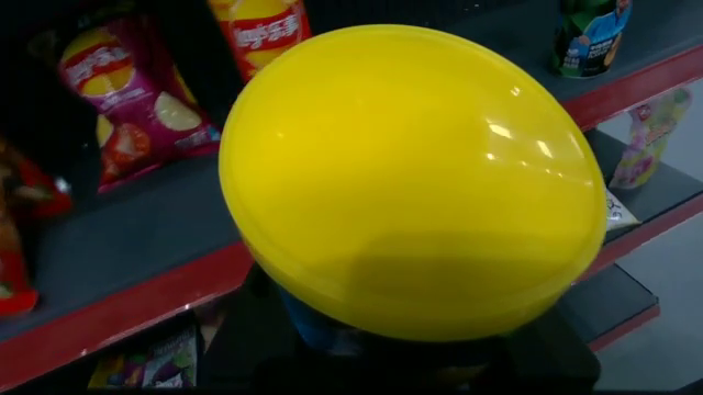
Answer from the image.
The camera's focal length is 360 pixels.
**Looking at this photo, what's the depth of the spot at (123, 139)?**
44.5 cm

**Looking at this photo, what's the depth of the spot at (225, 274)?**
33.4 cm

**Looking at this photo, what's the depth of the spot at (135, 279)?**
32.2 cm

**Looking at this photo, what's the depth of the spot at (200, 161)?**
45.4 cm

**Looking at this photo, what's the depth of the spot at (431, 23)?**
60.4 cm

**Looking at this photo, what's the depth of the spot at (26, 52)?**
43.5 cm

